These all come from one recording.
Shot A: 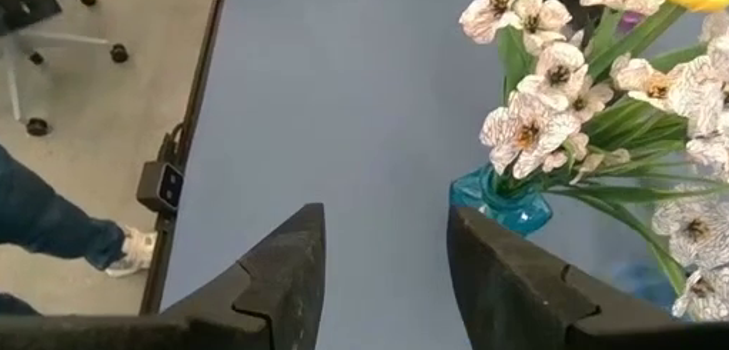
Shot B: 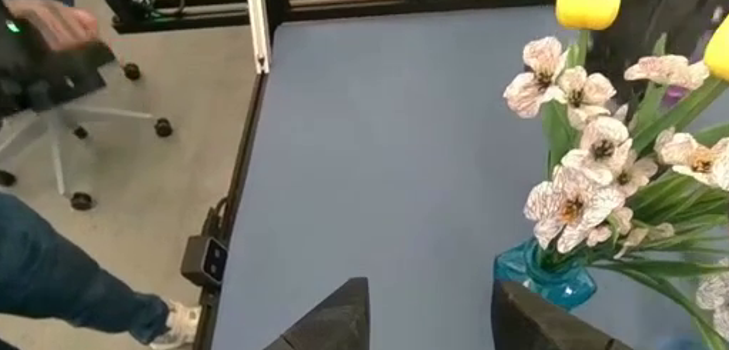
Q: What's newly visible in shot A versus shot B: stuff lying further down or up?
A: down
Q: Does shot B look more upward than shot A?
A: yes
